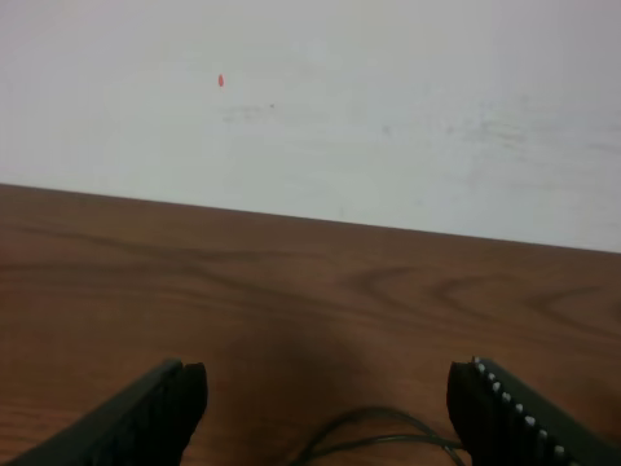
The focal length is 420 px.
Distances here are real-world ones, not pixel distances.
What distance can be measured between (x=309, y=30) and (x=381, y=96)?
97 mm

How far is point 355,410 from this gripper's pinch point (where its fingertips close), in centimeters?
29.4

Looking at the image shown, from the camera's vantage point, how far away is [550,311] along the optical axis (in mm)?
456

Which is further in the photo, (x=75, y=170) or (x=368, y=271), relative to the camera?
(x=75, y=170)

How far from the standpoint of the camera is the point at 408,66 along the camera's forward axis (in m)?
0.416

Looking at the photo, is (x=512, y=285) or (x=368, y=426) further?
(x=512, y=285)

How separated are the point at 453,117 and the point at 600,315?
27.7 centimetres

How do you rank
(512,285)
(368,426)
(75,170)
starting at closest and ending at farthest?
(368,426), (512,285), (75,170)

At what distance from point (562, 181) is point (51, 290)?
577 mm

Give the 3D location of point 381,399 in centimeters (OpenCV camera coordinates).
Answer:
(6.3, 14.8, 37.0)

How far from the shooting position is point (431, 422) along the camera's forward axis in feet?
1.166

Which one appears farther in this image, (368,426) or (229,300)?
(229,300)

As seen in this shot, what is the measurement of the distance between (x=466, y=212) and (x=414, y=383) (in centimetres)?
23.7

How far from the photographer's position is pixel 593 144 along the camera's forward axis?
441 millimetres

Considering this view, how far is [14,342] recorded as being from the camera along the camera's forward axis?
1.304 ft

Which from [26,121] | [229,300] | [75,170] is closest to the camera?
[229,300]

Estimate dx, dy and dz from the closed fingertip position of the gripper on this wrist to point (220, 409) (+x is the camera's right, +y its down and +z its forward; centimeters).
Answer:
(-7.9, 11.6, 26.3)

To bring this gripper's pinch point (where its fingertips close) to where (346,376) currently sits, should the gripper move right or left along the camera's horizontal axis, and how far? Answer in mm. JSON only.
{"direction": "right", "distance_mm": 30}

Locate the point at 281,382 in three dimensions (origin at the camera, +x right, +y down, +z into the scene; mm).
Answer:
(-26, 134, 378)

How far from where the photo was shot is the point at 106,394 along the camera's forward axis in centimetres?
36.4

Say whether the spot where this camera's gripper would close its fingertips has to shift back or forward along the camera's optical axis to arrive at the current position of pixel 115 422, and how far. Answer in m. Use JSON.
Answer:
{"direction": "back", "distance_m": 0.030}

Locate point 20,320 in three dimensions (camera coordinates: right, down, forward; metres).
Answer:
(-0.281, 0.085, 0.416)

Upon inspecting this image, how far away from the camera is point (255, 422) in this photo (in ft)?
1.149

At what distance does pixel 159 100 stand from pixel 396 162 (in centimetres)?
27.7

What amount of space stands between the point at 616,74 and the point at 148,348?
1.710 ft

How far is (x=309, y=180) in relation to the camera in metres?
0.520

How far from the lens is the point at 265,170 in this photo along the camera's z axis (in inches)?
20.41
